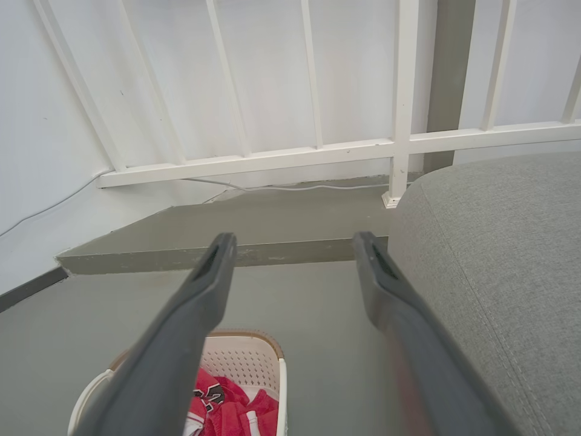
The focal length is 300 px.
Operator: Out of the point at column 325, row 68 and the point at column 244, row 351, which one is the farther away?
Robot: point at column 325, row 68
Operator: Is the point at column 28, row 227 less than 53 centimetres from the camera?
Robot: nope
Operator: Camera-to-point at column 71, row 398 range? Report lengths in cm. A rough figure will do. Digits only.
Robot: 56
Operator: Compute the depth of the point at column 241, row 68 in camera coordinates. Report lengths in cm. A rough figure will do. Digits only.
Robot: 89
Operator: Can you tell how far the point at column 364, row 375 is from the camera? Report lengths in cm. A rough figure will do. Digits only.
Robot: 52
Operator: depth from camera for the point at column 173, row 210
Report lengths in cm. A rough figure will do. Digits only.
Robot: 101
